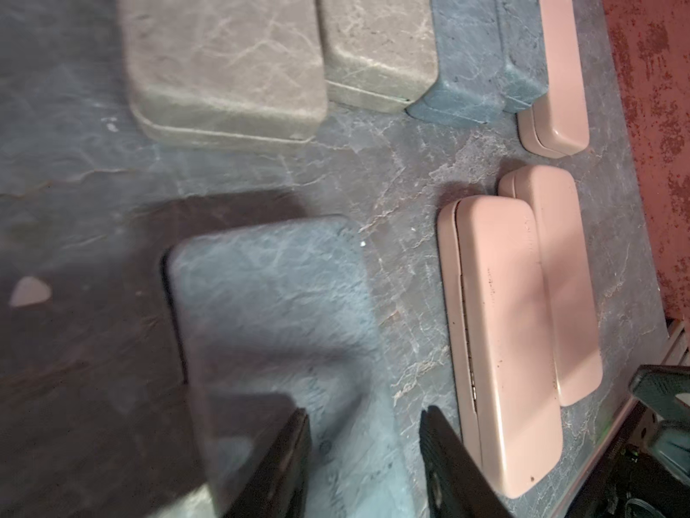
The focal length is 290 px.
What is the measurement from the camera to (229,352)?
0.094 metres

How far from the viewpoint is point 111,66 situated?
0.115 metres

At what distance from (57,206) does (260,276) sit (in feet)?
0.235

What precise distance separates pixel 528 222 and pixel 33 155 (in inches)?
9.43

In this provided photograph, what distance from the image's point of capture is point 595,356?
0.699ft

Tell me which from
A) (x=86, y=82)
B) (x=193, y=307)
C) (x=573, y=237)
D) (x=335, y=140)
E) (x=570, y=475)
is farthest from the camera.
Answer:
(x=570, y=475)

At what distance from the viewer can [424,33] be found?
0.148 m

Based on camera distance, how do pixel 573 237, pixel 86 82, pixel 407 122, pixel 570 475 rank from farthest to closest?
pixel 570 475
pixel 573 237
pixel 407 122
pixel 86 82

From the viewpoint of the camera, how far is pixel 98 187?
110 millimetres

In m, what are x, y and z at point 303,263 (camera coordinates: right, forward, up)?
(-0.015, 0.107, -0.002)

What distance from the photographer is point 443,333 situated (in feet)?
0.597

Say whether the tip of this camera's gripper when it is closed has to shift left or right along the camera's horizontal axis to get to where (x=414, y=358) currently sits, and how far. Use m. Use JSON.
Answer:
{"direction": "right", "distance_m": 0.034}

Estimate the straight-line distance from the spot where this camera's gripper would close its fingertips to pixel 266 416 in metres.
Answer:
0.033

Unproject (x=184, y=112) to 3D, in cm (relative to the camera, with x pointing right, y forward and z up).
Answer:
(-5.2, 9.9, 4.5)

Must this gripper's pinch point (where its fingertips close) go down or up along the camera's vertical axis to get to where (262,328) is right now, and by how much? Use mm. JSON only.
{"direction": "up", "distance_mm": 28}

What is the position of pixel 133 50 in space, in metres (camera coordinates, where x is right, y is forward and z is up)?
(-0.061, 0.089, 0.057)

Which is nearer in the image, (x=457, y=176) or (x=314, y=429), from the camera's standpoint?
(x=314, y=429)

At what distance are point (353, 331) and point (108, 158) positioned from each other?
10.8 centimetres

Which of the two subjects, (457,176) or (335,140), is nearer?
(335,140)

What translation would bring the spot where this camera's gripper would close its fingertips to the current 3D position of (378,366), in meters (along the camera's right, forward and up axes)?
(0.007, 0.023, 0.009)

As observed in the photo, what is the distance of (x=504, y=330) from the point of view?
16.3cm

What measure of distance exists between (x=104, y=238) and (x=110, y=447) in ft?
0.221

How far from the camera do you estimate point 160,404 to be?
0.113 m

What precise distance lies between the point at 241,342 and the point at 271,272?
0.075ft

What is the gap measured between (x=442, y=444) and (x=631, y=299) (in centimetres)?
41.4

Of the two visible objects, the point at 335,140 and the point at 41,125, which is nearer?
the point at 41,125

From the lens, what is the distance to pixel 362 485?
109 millimetres
